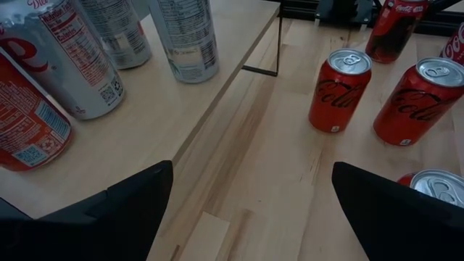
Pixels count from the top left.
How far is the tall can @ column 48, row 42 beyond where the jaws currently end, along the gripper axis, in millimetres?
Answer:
95 millimetres
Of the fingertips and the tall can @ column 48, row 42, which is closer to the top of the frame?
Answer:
the tall can @ column 48, row 42
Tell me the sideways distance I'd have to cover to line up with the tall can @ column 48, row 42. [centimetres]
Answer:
left: 15.3 centimetres
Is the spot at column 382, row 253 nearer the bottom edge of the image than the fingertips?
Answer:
yes
